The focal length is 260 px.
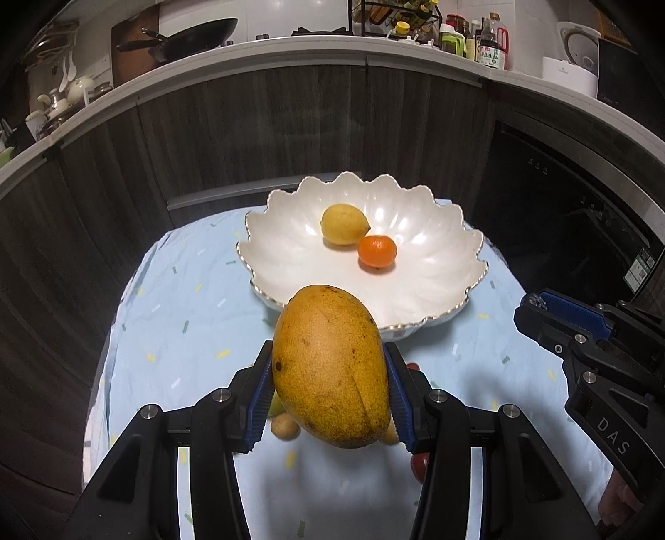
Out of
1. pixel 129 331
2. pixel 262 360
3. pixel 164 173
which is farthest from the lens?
pixel 164 173

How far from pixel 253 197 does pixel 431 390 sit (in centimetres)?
69.9

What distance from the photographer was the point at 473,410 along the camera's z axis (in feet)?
0.229

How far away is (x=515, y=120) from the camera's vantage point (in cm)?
43.9

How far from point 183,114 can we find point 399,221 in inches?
22.80

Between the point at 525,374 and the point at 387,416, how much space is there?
8.72 inches

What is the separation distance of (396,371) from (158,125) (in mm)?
734

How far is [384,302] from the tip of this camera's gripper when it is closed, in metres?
0.160

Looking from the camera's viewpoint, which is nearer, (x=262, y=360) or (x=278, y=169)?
(x=262, y=360)

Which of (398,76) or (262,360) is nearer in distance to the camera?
(262,360)

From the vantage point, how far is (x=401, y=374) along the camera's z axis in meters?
0.091

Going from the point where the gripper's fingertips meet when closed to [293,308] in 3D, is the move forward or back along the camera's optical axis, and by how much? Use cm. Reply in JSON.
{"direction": "back", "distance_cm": 2.3}

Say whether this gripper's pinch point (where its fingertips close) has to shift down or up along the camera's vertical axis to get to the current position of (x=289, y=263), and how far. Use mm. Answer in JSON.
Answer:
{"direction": "up", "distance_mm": 59}

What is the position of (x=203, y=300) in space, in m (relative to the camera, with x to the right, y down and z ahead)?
(-0.155, 0.022, 0.286)

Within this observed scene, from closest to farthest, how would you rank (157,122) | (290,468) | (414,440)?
(414,440), (290,468), (157,122)

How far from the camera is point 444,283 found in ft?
0.912

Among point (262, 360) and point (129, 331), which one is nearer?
point (262, 360)

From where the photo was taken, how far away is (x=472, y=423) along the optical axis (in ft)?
0.211

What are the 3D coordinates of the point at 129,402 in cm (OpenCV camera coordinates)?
(-21.1, 12.7, 18.5)

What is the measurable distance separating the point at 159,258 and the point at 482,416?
0.429 meters

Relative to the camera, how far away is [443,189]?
2.418ft

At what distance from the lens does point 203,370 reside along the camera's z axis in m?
0.224

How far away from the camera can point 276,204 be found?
33.4 cm

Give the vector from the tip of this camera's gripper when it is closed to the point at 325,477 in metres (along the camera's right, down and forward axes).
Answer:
(-0.003, 0.120, 0.029)

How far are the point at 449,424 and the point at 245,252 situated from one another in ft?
0.793

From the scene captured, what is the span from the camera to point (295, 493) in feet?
0.487

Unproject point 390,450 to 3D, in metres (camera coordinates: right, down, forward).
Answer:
(0.051, 0.138, 0.173)
